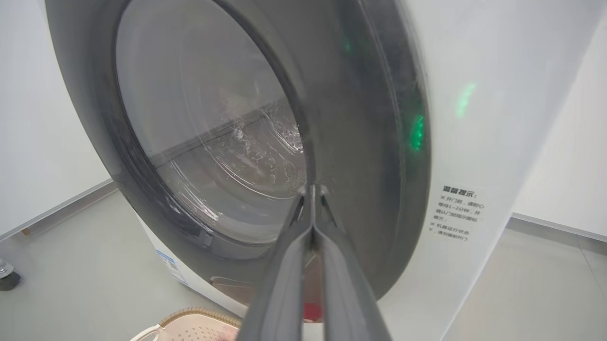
Give the range difference of the spot at pixel x=446, y=288 relative to the spot at pixel x=544, y=81. Answer: 87 mm
In this image, is the spot at pixel x=87, y=219 over 400 mm away from the camera? Answer: yes
Give the depth of the spot at pixel x=249, y=231 relative to the camera. Answer: 316 mm
the depth at the spot at pixel x=221, y=271? Answer: 320 mm
In this picture, how far from the camera is the spot at pixel x=172, y=143? Answer: 328 mm
What depth would a depth sensor at the camera report for the spot at pixel x=429, y=219? Answer: 173 mm
